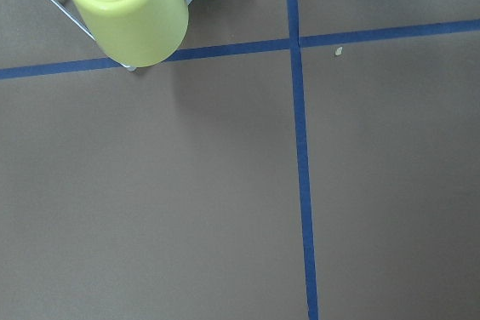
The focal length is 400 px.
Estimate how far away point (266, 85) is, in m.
0.372
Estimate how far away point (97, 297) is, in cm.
39.8
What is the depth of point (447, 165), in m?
0.366
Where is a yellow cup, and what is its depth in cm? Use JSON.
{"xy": [138, 28], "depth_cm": 25.7}
